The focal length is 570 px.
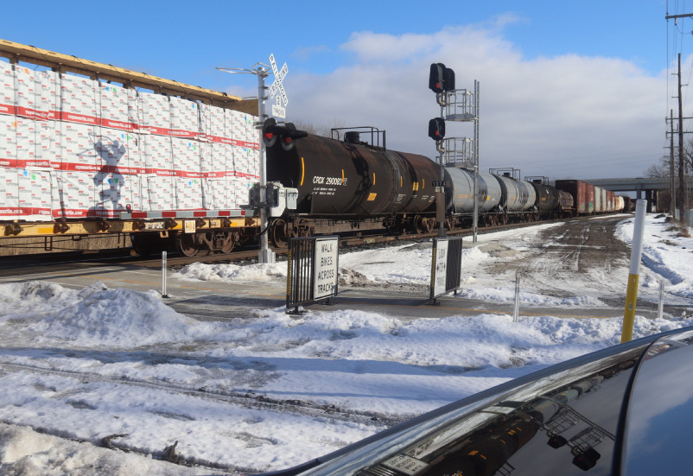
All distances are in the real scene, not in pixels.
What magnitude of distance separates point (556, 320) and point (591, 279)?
23.3ft

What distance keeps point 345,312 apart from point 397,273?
6.20 meters

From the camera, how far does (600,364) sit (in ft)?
6.05

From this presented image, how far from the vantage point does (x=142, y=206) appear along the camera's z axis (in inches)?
615

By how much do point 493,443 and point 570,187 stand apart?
66245mm

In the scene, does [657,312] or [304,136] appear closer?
[657,312]

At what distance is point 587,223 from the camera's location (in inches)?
2076

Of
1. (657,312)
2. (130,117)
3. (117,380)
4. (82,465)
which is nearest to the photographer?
(82,465)

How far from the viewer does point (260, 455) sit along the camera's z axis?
4.05m

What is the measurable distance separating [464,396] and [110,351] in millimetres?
4450

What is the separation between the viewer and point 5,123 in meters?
12.3

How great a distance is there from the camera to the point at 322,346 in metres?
7.35

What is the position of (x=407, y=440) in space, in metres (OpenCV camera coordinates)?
(0.19, 0.64, 1.80)

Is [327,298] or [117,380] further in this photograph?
[327,298]

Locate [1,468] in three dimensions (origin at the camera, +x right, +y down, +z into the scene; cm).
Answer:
(-231, 154, 379)

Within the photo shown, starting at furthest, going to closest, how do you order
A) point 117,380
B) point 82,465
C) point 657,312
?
point 657,312, point 117,380, point 82,465

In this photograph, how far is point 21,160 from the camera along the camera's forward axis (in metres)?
12.5

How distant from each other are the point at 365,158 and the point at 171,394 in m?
17.1

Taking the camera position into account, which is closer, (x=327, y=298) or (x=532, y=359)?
(x=532, y=359)

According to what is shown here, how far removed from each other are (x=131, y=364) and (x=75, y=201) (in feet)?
28.8

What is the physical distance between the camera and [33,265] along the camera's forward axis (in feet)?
52.7

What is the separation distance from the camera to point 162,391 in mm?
5494

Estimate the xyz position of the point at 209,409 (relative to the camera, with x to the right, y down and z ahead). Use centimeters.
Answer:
(-121, 151, 504)
